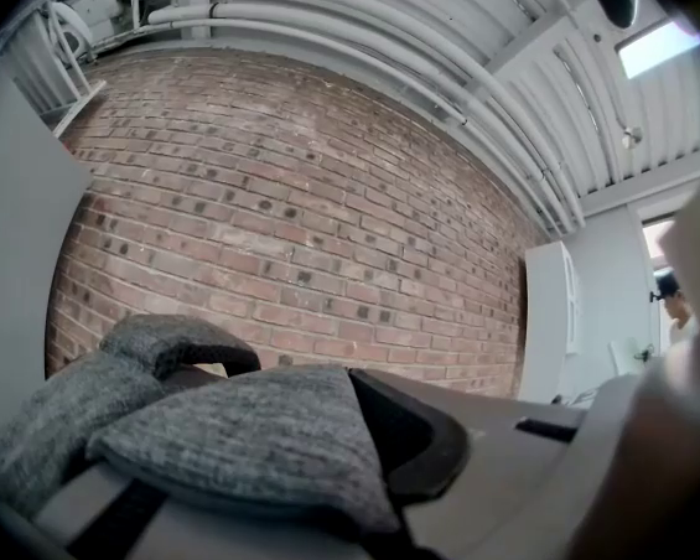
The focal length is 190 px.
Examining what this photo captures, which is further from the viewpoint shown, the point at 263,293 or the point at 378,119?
the point at 378,119

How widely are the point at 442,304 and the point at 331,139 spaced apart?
779mm

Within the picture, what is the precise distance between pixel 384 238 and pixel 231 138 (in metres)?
0.64

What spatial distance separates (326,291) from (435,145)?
102.5cm

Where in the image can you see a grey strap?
[248, 437]

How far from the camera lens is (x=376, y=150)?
2.261 feet

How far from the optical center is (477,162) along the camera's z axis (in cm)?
104.6

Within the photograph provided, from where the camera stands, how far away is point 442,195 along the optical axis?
0.80 metres

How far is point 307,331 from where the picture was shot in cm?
49.9

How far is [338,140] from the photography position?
629 mm

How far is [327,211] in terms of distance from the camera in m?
0.57

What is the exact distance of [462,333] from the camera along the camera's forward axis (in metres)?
0.72

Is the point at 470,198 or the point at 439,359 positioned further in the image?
the point at 470,198

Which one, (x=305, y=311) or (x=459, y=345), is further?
(x=459, y=345)

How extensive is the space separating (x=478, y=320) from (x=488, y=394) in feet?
1.41

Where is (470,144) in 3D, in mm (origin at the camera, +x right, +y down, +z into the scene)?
(848, -949, 1008)

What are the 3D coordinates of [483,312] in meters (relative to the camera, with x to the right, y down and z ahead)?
(0.654, 0.162, 0.800)

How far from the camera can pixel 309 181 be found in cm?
55.9
